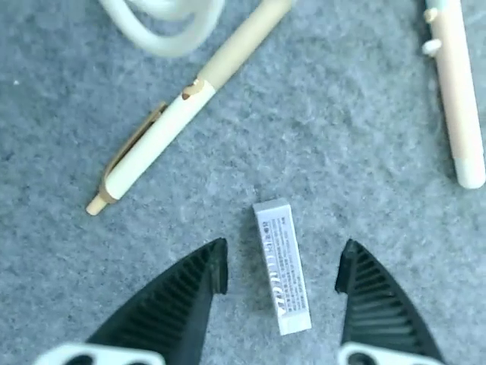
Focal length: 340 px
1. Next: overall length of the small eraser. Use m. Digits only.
0.061
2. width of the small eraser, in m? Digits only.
0.015
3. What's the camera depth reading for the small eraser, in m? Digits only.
0.151
